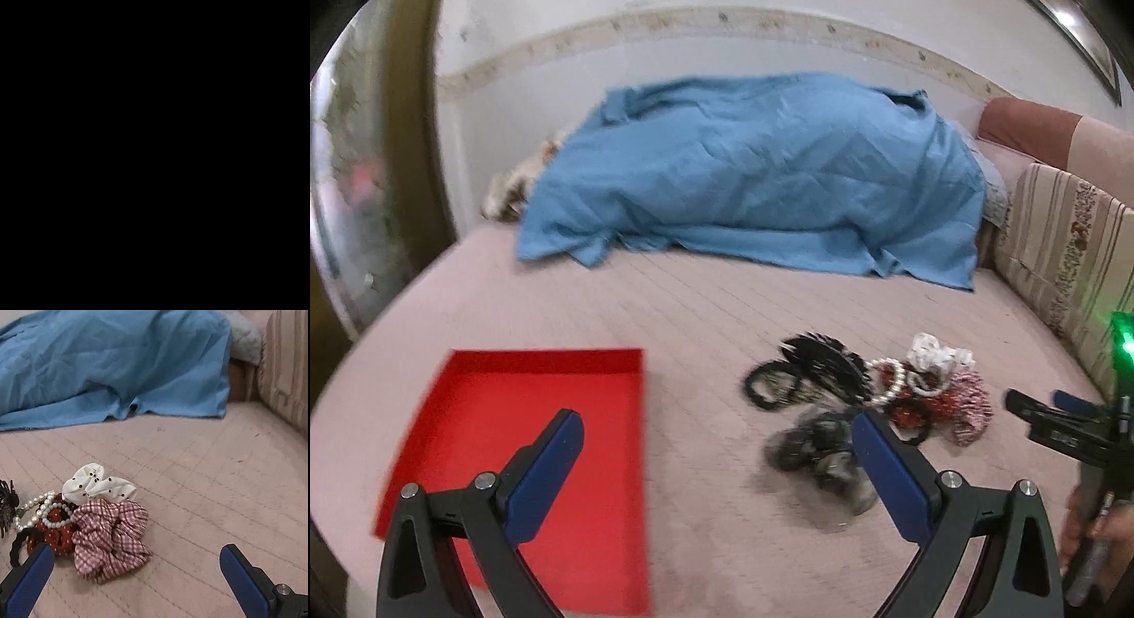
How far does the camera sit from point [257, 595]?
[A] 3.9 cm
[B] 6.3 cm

[B] 6.3 cm

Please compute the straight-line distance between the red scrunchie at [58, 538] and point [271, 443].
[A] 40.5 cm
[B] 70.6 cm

[A] 40.5 cm

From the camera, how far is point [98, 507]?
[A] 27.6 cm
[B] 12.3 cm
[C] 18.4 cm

[C] 18.4 cm

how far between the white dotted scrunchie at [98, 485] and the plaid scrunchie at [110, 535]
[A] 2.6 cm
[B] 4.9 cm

[B] 4.9 cm

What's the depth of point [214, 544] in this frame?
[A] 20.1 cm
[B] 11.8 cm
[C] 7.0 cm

[A] 20.1 cm

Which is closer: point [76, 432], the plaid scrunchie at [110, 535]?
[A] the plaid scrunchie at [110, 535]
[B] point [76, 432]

[A] the plaid scrunchie at [110, 535]

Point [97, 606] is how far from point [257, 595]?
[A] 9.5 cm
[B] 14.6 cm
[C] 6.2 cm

[B] 14.6 cm

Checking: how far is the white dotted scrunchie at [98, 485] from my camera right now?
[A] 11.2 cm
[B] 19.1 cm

[B] 19.1 cm

